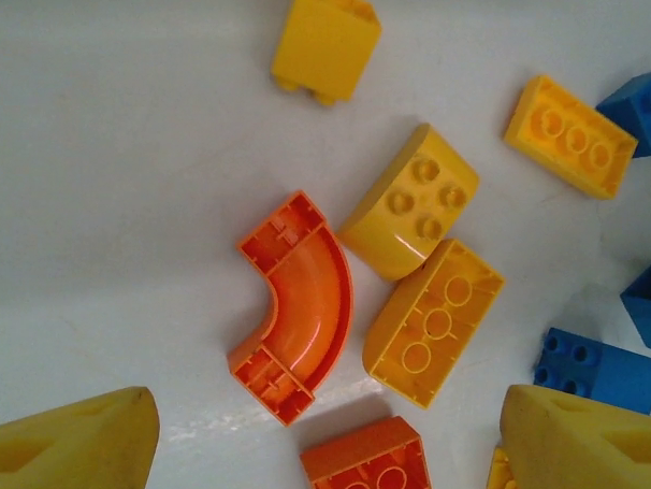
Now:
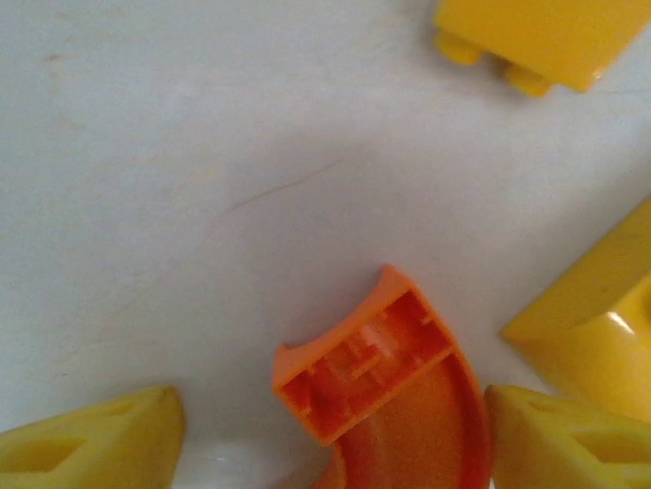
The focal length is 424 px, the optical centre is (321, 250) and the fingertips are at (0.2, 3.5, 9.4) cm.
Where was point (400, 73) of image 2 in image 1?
[260, 97]
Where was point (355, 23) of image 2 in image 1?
[234, 72]
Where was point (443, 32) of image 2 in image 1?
[277, 76]
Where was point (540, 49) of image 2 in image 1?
[323, 83]
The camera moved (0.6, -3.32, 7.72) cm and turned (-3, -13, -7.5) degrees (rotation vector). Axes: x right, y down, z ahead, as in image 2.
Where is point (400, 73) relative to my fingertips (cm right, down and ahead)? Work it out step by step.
In image 1: (260, 97)
Lens distortion: small, but the shift is too small to rely on once the turn is undone
Estimated depth ≈ 8.7 cm
Right of the camera = (x - centre x) × depth / focal length = (400 - 321) × 8.7 / 424 = 1.6 cm
Down from the camera = (y - centre y) × depth / focal length = (73 - 250) × 8.7 / 424 = -3.6 cm
From the fingertips = (right, down, depth) - fingertips = (1.6, -3.6, 8.7) - (0.2, 3.5, 9.4) = (1.4, -7.1, -0.7) cm
If I closed now, would that point be between the fingertips? no
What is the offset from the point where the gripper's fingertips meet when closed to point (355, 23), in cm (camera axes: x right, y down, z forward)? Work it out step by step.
In image 1: (234, 72)
Lens distortion: small
Corrected for the turn = (234, 72) rotated by (3, 13, 7.5) degrees = (356, 44)
Shift in y = 44 - 23 = 21 px
Pixels from centre = 44 - 250 = -206 px
Depth = (focal length × move down - pixels from centre × move ahead) / shift = (424 × (-3.32) - (-206) × 7.72) / 21 = (-1407.68 - (-1590.32)) / 21 = 182.64 / 21 = 8.7 cm
Right of the camera = (x - centre x) × depth / focal length = (355 - 321) × 8.7 / 424 = 0.7 cm
Down from the camera = (y - centre y) × depth / focal length = (23 - 250) × 8.7 / 424 = -4.7 cm
From the fingertips = (right, down, depth) - fingertips = (0.7, -4.7, 8.7) - (0.2, 3.5, 9.4) = (0.5, -8.2, -0.7) cm
If I closed now, would that point be between the fingertips? no
